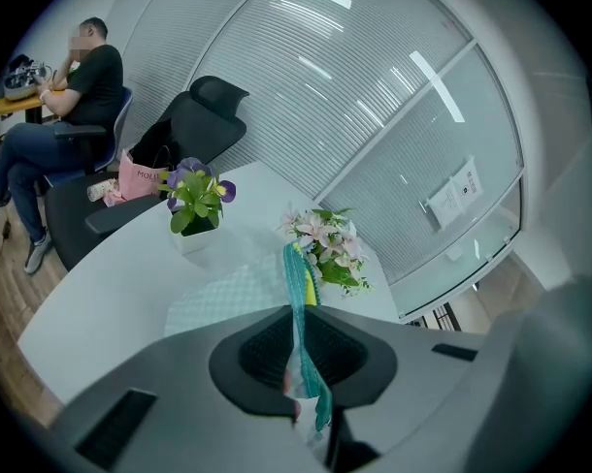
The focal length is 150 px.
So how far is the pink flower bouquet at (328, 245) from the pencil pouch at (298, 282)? Roughly 15.1 cm in a straight line.
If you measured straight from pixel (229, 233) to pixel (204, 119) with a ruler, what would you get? 62.0 cm or so.
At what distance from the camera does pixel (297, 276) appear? About 12.3 cm.
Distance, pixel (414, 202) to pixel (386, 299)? Best guess: 62.9 cm.
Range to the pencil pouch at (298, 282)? 12.0 cm, roughly.
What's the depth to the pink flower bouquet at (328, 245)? 25.9 cm from the camera.
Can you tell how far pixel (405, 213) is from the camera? It's roughly 82.2 cm from the lens.
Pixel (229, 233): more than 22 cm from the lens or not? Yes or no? yes
